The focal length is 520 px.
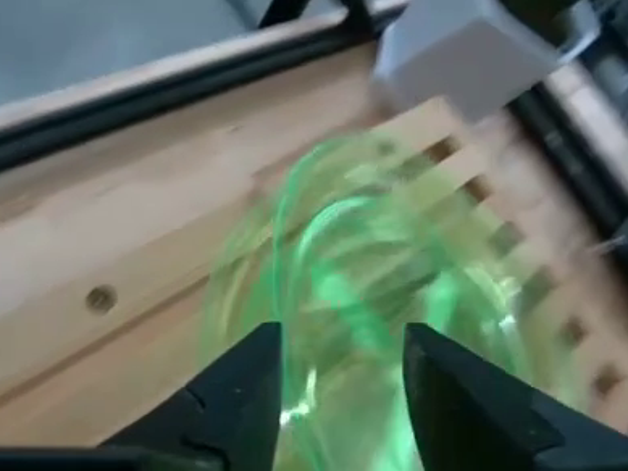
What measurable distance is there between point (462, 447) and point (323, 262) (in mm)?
122

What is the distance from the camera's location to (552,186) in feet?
1.892

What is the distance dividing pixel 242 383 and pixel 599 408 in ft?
0.706

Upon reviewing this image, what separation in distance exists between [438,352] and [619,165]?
0.649 m

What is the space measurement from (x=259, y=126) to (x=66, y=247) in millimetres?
182

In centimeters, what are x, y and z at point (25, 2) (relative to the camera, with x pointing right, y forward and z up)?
(-74.8, 134.5, 60.3)

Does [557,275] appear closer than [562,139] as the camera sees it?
Yes

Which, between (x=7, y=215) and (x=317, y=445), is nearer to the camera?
(x=317, y=445)

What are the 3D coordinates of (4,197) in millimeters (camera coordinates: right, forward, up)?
(-194, 321, 24)

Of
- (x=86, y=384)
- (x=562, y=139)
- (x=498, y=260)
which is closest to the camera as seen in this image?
(x=498, y=260)

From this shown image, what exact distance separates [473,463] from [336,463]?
101mm

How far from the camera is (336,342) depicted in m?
0.182

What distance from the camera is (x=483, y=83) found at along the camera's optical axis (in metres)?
0.442

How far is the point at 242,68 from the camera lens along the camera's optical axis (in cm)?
43.4

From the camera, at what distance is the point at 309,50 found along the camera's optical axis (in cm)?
47.7

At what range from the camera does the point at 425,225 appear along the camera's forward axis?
0.223 metres

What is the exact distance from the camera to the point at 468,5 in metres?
0.397

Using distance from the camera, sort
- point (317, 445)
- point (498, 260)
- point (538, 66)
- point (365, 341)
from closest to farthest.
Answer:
point (317, 445) → point (365, 341) → point (498, 260) → point (538, 66)

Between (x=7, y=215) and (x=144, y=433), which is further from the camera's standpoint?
(x=7, y=215)

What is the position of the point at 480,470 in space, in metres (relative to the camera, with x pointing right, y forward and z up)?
(0.023, 0.070, -0.032)

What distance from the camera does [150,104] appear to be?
0.383 meters

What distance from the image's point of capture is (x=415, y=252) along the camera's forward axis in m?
0.214

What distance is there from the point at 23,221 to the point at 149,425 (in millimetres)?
306
